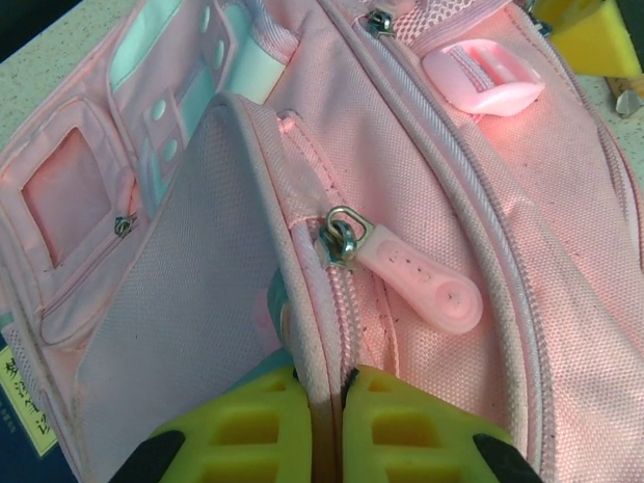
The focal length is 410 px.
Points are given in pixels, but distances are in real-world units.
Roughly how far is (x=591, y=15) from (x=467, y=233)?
4.53 inches

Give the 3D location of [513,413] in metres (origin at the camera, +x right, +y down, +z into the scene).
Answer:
(0.043, 0.038, 0.089)

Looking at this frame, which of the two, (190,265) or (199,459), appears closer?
(199,459)

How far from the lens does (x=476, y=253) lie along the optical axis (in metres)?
0.100

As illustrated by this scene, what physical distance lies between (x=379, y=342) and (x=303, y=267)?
0.089 ft

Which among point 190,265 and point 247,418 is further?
point 190,265

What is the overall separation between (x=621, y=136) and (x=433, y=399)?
34.6cm

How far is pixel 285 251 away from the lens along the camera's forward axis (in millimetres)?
84

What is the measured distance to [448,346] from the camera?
9.5 centimetres

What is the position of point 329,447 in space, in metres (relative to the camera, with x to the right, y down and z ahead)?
(0.001, 0.037, 0.073)

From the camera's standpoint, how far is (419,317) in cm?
9.6

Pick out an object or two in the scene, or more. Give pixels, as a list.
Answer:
- yellow-labelled booklet (12, 407)

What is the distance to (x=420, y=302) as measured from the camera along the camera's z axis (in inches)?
3.65

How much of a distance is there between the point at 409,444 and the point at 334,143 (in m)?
0.084

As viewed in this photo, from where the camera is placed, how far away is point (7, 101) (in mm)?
406

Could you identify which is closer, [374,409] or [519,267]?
[374,409]

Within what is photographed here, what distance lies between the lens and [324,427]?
7.4cm

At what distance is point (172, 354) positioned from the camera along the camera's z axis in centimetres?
11.8
